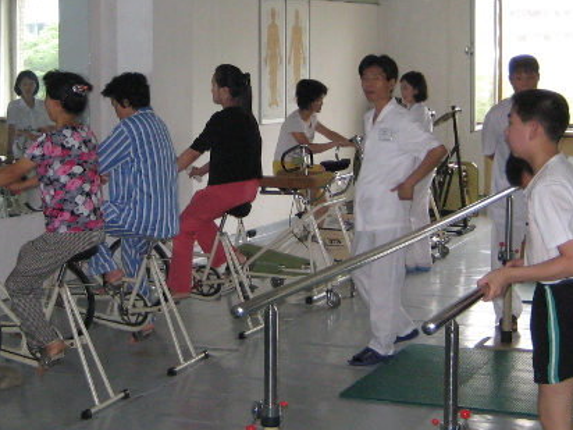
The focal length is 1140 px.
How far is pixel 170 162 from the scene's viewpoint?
5.89 m

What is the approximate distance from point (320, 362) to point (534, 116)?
2738mm

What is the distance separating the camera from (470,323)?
281 inches

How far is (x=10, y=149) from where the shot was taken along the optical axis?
7.01 metres

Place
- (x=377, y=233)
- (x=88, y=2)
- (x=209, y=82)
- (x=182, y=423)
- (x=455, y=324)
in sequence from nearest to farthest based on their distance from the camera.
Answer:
(x=455, y=324) < (x=182, y=423) < (x=377, y=233) < (x=88, y=2) < (x=209, y=82)

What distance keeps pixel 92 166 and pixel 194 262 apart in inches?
90.4

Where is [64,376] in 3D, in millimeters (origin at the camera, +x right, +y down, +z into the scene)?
(-1120, 816, 5744)

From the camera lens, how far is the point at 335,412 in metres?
5.21

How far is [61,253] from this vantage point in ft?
17.6

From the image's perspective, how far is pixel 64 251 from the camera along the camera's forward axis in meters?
5.36

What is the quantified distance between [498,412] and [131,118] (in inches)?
89.8

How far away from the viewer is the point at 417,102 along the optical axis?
8993 millimetres

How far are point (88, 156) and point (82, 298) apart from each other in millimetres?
1541

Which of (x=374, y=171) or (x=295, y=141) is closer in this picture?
(x=374, y=171)

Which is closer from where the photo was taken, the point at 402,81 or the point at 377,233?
the point at 377,233

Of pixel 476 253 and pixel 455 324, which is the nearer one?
pixel 455 324

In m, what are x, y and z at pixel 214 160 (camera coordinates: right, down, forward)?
(-0.41, -0.31, 6.57)

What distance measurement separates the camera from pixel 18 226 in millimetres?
7281

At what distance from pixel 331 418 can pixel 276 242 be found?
8.48 ft

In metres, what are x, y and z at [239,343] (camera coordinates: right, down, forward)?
(-0.26, 0.72, 6.48)

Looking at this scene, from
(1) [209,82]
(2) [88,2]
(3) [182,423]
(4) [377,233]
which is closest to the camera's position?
(3) [182,423]

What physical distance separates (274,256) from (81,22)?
2043 mm

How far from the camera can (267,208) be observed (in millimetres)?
10693
